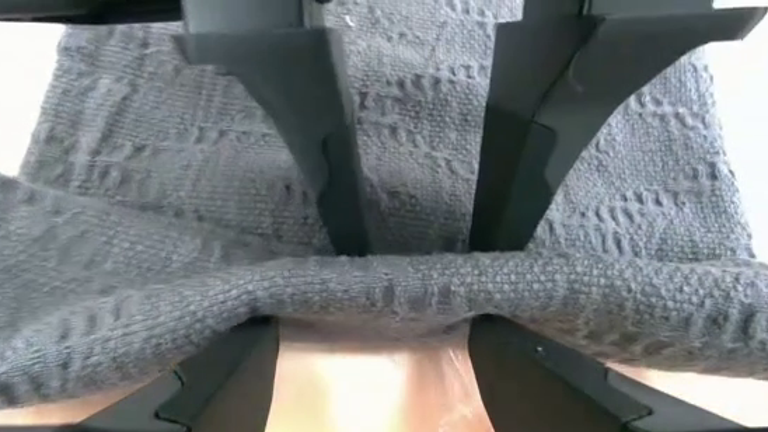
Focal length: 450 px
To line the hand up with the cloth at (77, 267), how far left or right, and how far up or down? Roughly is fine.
0.08 metres left, then 0.01 metres up
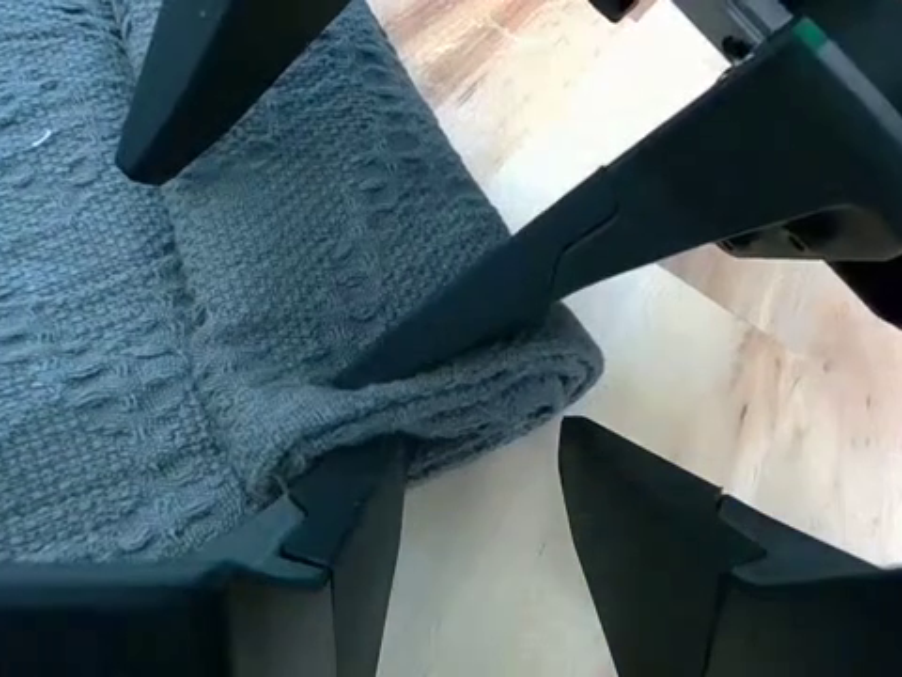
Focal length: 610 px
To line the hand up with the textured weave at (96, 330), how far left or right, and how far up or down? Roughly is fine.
0.07 metres left, then 0.02 metres up
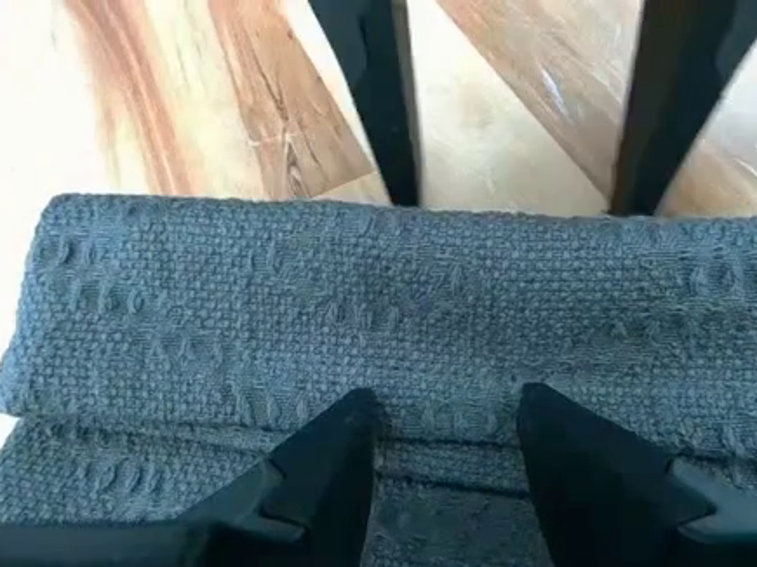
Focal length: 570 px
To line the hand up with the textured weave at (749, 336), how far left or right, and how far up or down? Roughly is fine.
0.06 metres right, then 0.02 metres up
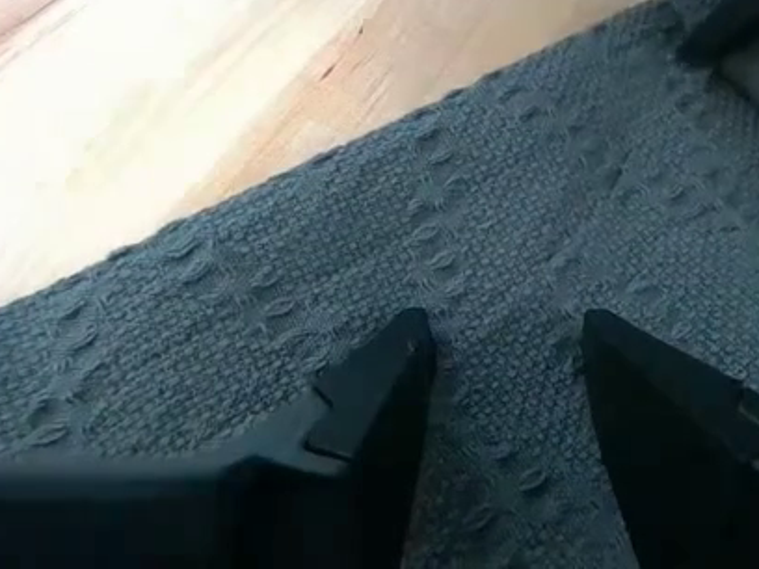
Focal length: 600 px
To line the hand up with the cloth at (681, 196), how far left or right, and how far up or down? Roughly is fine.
0.04 metres right, then 0.02 metres up
